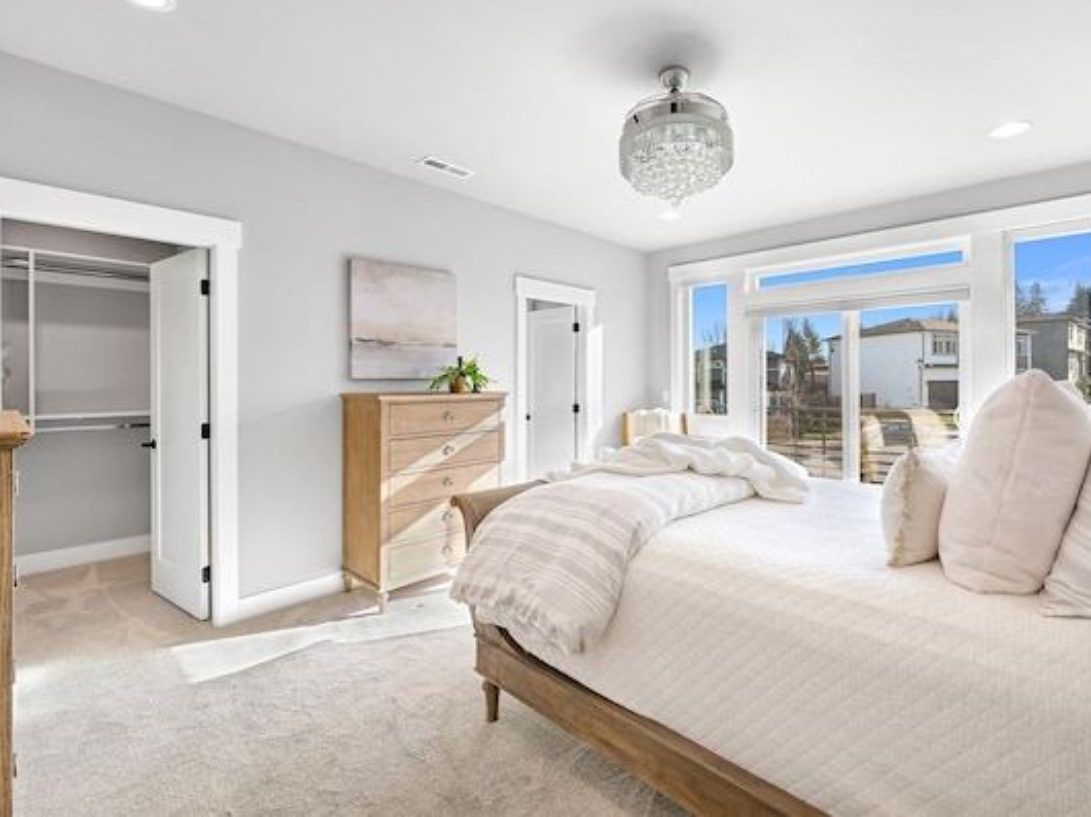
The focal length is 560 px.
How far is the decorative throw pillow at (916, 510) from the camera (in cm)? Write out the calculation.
Endpoints: (925, 450), (899, 567)
Physical size ≈ 31.8 cm
Size in pixels = √((925 - 899)² + (567 - 450)²) = 120 px
Distance from the camera = focal length · physical size / size in pixels = 560 · 31.8 / 120 = 148.4 cm
